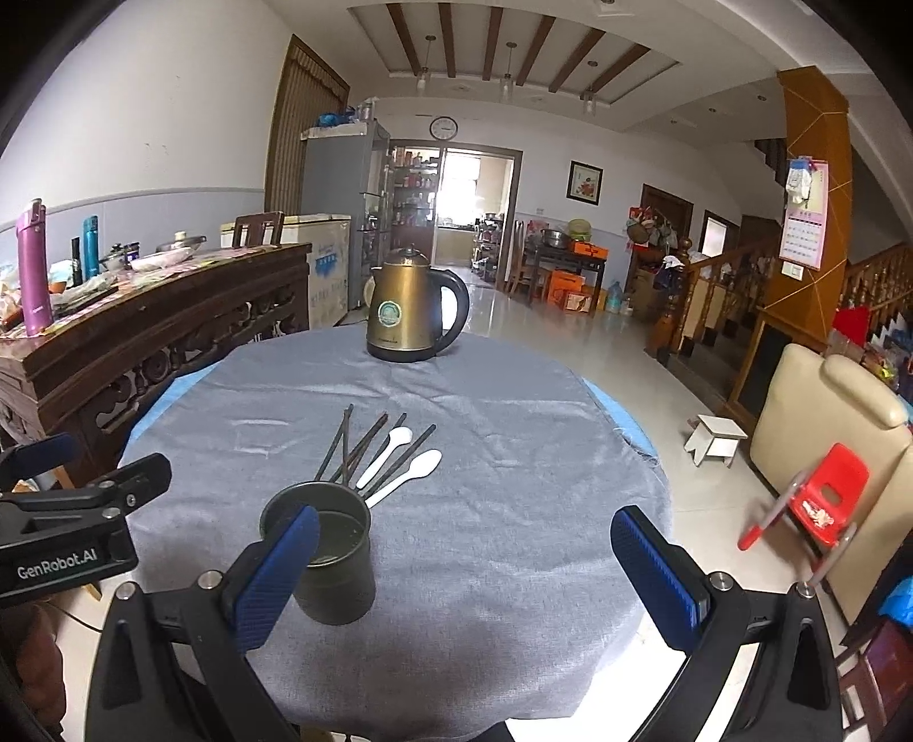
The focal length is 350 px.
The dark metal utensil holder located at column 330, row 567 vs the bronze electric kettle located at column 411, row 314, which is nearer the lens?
dark metal utensil holder
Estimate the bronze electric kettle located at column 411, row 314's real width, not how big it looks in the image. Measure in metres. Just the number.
0.204
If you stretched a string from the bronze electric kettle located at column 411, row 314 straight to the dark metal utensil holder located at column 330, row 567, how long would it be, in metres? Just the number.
0.547
